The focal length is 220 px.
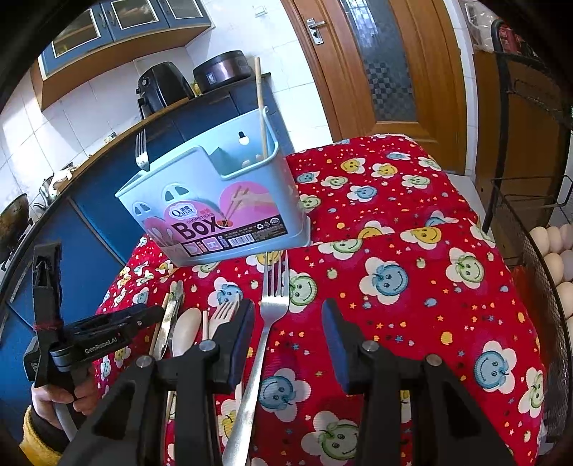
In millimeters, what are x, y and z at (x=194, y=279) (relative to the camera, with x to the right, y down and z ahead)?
(-104, 34, 229)

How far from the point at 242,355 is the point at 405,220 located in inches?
7.70

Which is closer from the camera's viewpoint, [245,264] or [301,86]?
[245,264]

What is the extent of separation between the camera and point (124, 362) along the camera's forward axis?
185 mm

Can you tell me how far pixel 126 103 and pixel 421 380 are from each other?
146.5cm

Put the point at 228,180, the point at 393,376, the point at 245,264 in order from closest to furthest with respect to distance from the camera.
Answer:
the point at 393,376
the point at 228,180
the point at 245,264

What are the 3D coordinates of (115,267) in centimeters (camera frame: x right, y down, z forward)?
(-54.1, 5.8, 53.3)

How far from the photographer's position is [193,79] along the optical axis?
43.85 inches

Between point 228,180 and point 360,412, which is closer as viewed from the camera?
point 360,412

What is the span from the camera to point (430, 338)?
11.4 centimetres

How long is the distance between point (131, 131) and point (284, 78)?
983mm

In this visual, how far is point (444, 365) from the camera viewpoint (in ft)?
0.198

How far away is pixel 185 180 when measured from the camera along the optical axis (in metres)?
0.170

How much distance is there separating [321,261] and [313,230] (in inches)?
2.67

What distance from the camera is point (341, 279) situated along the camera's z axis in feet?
0.565

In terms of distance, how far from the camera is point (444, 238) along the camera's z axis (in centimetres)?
15.5

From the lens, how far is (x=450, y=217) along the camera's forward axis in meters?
0.179
